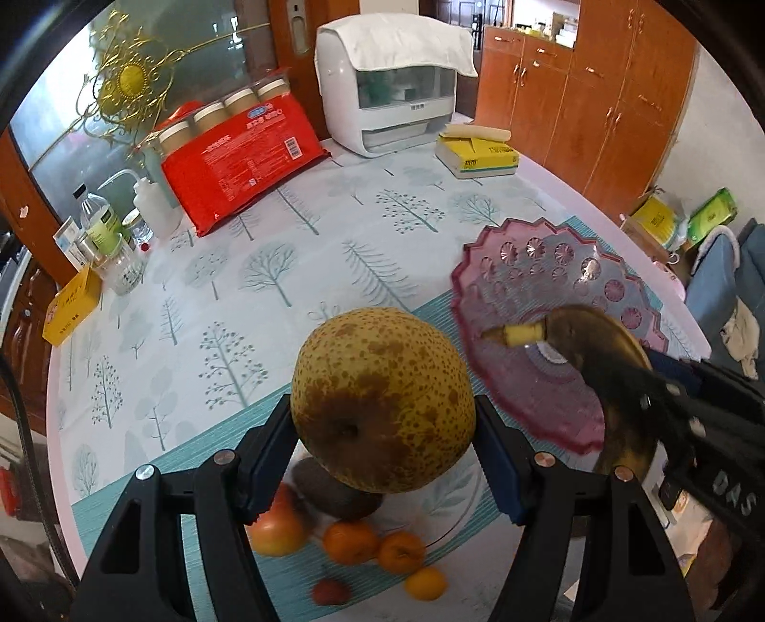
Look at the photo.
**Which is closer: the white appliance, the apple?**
apple

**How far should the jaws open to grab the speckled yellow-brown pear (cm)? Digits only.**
6.1

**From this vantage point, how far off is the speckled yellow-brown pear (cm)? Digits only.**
8.0

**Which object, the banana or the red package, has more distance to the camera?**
red package

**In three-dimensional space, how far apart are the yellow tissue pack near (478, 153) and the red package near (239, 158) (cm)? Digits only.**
40.9

